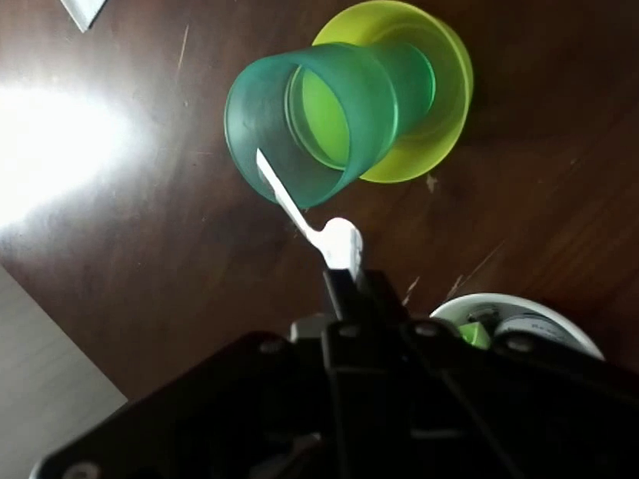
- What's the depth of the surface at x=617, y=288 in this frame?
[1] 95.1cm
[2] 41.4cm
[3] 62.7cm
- 2
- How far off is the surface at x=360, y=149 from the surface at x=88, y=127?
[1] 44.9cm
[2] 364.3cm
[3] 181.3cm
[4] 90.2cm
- 1
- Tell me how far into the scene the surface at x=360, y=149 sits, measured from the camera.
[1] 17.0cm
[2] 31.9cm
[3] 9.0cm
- 2
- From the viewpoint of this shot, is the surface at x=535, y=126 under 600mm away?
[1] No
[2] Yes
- 2
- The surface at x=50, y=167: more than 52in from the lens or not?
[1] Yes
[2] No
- 2
